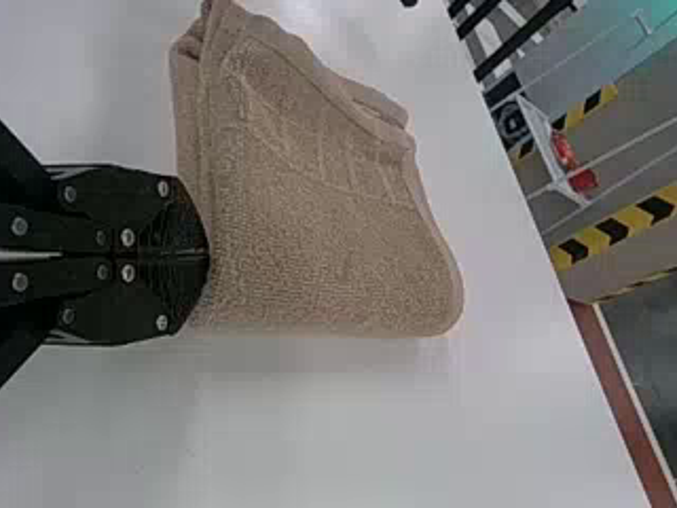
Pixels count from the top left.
how far away is pixel column 125, row 49 from the camera in this shot
Answer in inches.
11.0 inches.
Can you estimate how far pixel column 265, row 415 is from pixel column 113, row 128 in inches?
6.7 inches.
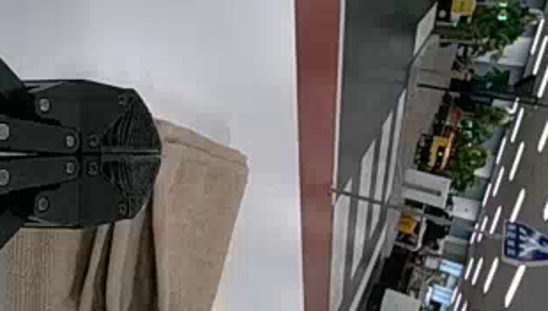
how far away is pixel column 312, row 257 from the camera in this shot
Answer in inches.
150.7 inches.
Can you estimate how far the blue sign @ column 536, row 244 is from pixel column 327, row 230 in inches?
76.0 inches.
